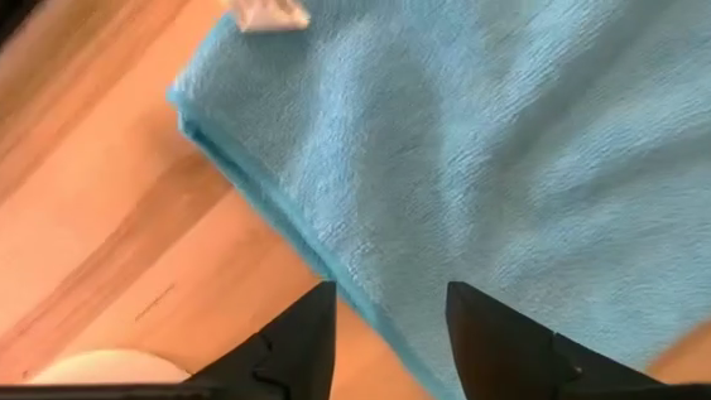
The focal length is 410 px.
**In image space from the wrist cam, does the gripper go up or down toward the blue towel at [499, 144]?**
Up.

**Ignoring left-right and up-down, how far ahead of the fingers along the gripper's axis is the blue towel? Round it.**
0.05 m.

**Tell me whether the blue towel is left or right of the end effector.**
Right.

